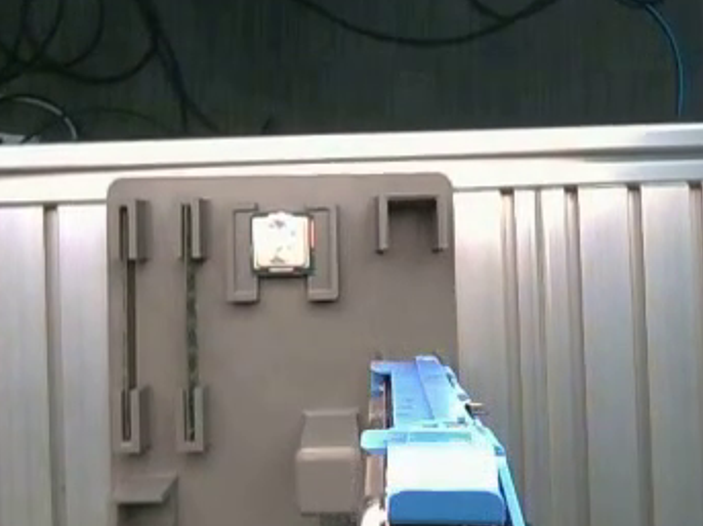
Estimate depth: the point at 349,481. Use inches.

Estimated at 13.7 in.

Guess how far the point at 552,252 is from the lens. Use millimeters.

I'd say 489 mm.

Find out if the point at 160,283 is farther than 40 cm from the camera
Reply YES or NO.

YES

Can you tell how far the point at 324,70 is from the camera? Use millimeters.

Depth: 1276 mm.

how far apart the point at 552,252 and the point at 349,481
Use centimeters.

I'd say 21.2 cm.

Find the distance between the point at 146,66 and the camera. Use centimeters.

Around 128.2 cm.

